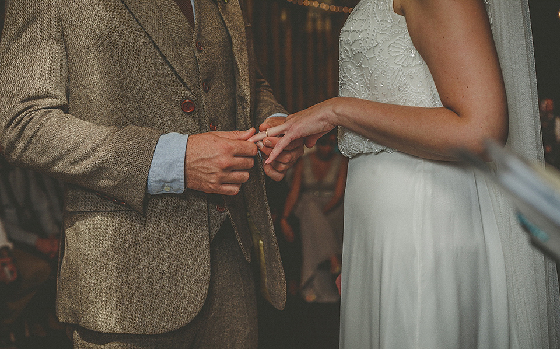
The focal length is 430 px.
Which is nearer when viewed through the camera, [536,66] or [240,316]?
[240,316]

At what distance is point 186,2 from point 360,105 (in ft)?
2.11

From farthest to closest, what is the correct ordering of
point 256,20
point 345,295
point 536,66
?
point 256,20 > point 536,66 > point 345,295

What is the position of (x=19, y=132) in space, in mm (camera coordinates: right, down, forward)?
(-659, -106, 1082)

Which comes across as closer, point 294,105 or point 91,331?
point 91,331

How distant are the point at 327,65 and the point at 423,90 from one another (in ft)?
14.4

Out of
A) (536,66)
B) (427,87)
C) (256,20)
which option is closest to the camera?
(427,87)

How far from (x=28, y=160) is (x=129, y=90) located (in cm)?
31

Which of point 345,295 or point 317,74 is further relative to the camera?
point 317,74

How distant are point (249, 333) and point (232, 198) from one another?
0.49 metres

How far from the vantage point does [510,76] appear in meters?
1.13

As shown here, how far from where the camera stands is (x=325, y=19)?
530 cm

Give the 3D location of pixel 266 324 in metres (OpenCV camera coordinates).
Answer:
(-0.12, 1.35, 3.87)

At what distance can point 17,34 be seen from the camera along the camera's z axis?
3.62 feet

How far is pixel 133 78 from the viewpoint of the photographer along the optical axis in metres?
1.20

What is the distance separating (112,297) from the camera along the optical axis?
1.16 metres

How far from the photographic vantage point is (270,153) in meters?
1.32

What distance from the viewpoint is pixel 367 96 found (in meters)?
1.25

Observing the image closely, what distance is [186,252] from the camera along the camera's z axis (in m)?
1.23

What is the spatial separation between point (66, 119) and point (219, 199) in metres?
0.48

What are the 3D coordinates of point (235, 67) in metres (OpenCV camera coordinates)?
(-0.15, -0.35, 1.40)

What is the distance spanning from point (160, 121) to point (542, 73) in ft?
8.83

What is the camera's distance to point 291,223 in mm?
4352
